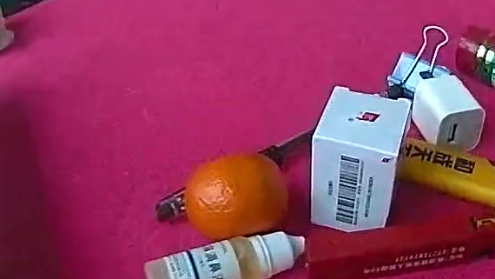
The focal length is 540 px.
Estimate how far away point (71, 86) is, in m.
0.328
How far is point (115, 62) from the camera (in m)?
0.342
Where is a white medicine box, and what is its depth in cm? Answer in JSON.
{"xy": [359, 138], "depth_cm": 18.4}
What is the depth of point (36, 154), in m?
0.280
